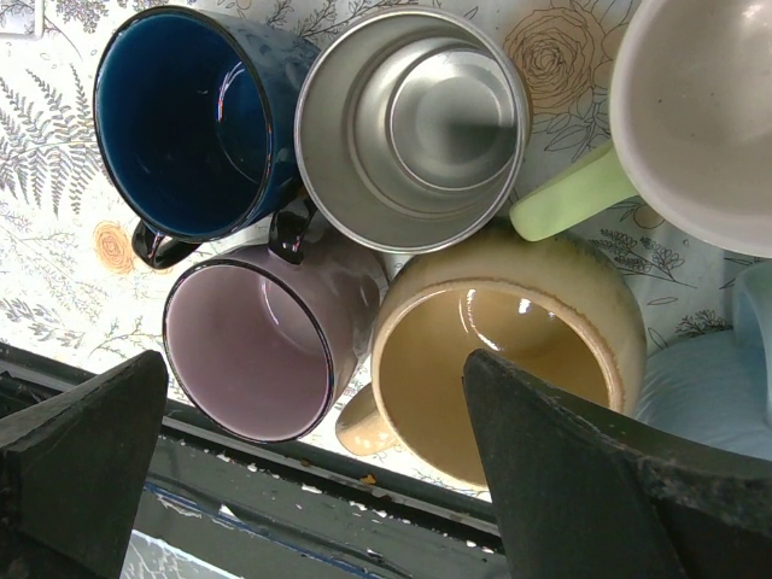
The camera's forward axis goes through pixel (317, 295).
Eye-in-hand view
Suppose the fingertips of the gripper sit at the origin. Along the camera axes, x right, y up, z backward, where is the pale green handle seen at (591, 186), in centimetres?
(7.9, 4.9, 0.2)
